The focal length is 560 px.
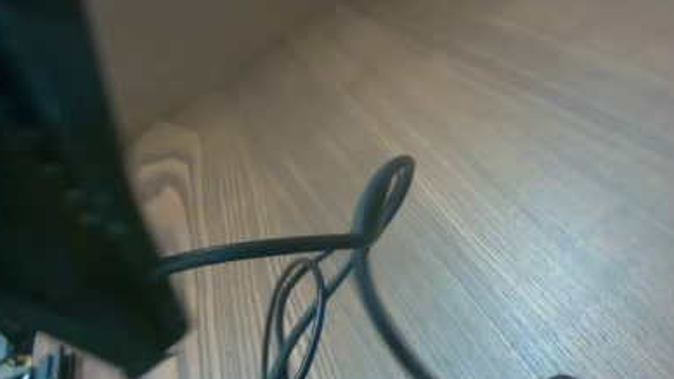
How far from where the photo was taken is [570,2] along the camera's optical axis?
550 mm

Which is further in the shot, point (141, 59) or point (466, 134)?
point (141, 59)

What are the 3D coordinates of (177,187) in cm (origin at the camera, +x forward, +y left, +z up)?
(69.2, 18.9, 0.2)

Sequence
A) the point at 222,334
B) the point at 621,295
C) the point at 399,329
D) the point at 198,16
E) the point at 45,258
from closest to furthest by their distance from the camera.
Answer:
the point at 45,258
the point at 621,295
the point at 399,329
the point at 222,334
the point at 198,16

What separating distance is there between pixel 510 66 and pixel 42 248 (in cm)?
49.4

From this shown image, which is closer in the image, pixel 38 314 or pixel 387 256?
pixel 38 314

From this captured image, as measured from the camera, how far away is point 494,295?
0.359m

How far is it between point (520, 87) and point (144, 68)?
555mm

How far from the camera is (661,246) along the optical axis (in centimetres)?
32.1

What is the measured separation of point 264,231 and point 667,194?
1.133 feet

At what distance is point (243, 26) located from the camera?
84.0 centimetres

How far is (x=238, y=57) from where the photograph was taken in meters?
0.860

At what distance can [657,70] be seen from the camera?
16.73 inches

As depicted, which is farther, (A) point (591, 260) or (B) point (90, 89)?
(A) point (591, 260)

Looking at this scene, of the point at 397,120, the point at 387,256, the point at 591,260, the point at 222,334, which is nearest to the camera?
the point at 591,260

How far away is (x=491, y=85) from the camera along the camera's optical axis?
52.0cm

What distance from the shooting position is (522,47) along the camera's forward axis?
21.20 inches

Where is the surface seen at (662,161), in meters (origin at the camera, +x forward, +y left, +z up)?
(0.362, -0.221, 0.019)

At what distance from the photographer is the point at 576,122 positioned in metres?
0.431

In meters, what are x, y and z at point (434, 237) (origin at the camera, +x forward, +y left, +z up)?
(0.422, -0.074, -0.037)

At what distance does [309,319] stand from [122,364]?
31.8 cm

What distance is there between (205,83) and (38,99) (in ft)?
2.594

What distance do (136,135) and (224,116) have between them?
7.29 inches
